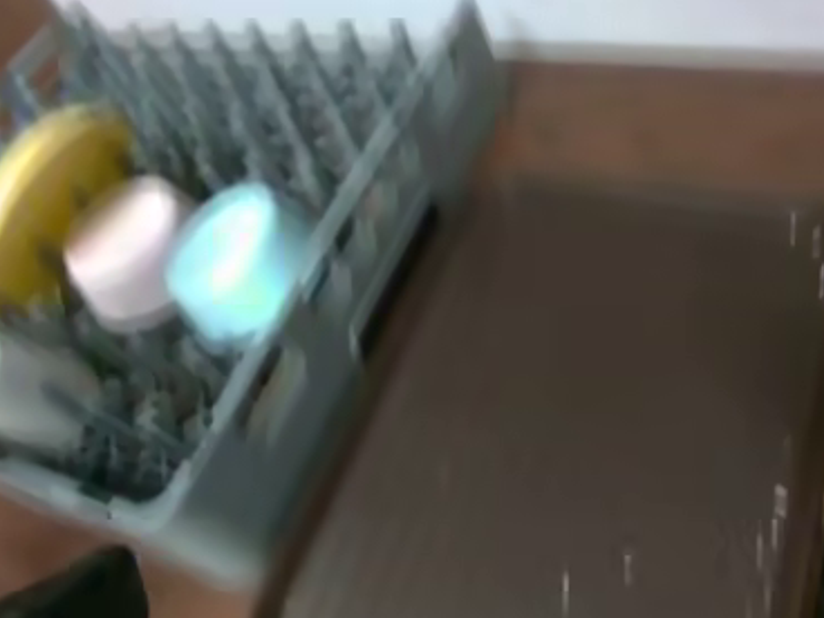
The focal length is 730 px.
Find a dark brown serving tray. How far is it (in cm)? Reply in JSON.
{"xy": [536, 598], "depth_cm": 41.1}
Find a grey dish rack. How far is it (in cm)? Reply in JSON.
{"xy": [348, 122], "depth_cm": 66.4}
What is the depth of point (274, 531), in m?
0.47
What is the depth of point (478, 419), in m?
0.48
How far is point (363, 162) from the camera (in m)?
0.50
